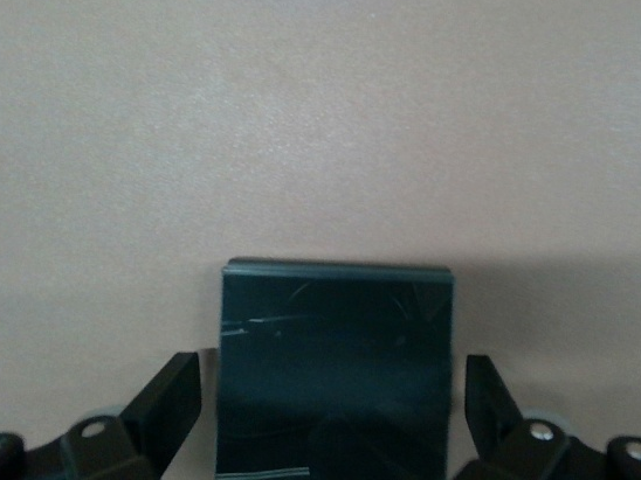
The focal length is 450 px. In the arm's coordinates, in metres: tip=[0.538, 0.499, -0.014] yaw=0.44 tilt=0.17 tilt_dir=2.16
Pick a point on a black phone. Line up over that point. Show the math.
Black phone: pixel (336, 350)
Going straight down, the gripper lands at: (336, 366)
Offset right in the image ≈ 0.002 m
Offset up in the image ≈ 0.011 m
Image right, in the arm's axes = (cos(yaw), sin(yaw)) = (cos(0.44), sin(0.44)) = (0.905, 0.426)
Image up, in the arm's axes = (-sin(yaw), cos(yaw)) = (-0.426, 0.905)
Move = offset right × image right + offset up × image up = 0.002 × (0.905, 0.426) + 0.011 × (-0.426, 0.905) = (-0.003, 0.011) m
Target = tip + move = (0.538, 0.499) + (-0.003, 0.011) = (0.535, 0.510) m
Distance to move = √((-0.003)² + 0.011²) = 0.011 m
Lined up to begin with (within 0.02 m)? 0.011 < 0.02, so yes
